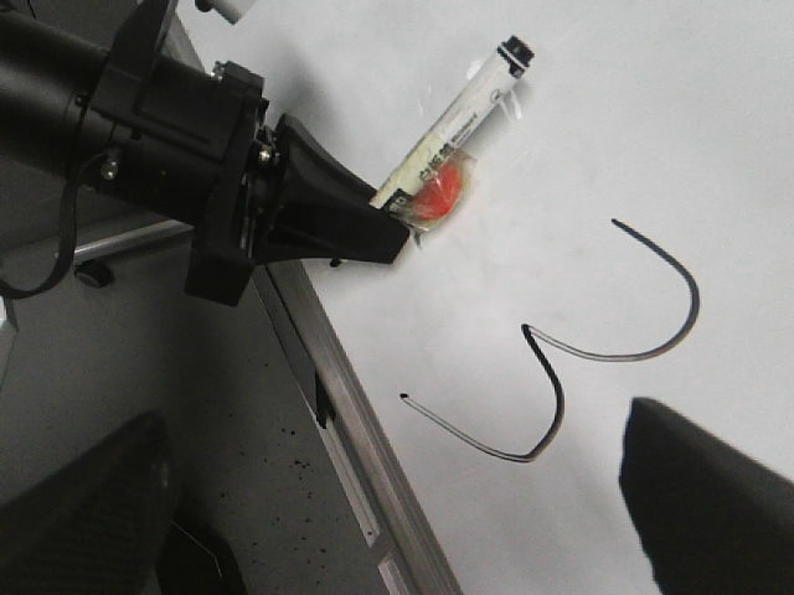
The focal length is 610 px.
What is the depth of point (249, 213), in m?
0.25
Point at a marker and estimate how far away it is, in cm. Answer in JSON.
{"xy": [503, 68], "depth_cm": 27.4}
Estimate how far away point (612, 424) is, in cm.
24.5
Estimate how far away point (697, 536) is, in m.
0.09
